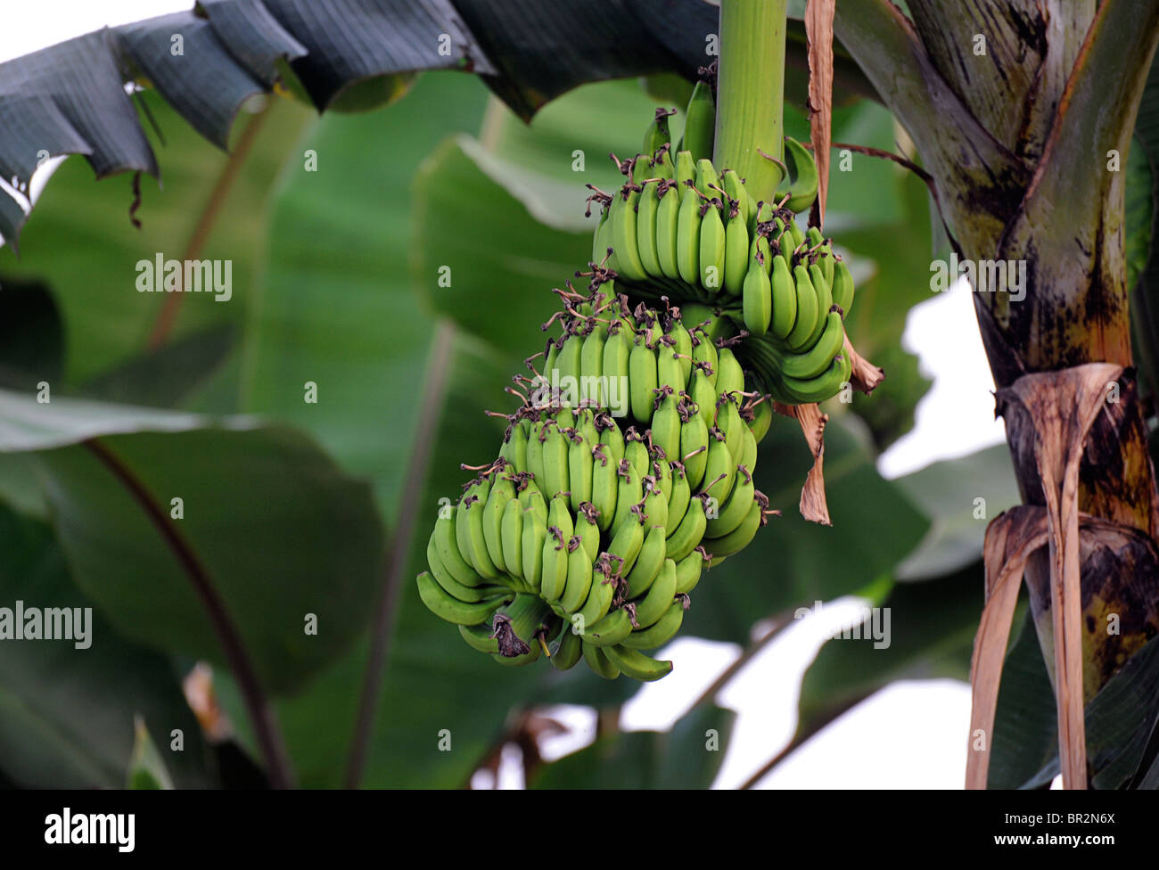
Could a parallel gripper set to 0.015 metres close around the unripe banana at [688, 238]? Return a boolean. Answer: false
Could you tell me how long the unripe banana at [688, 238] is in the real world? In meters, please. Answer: 0.11 metres
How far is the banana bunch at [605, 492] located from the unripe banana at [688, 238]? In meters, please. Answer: 0.30 metres
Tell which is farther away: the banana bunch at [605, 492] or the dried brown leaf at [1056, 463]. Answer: the dried brown leaf
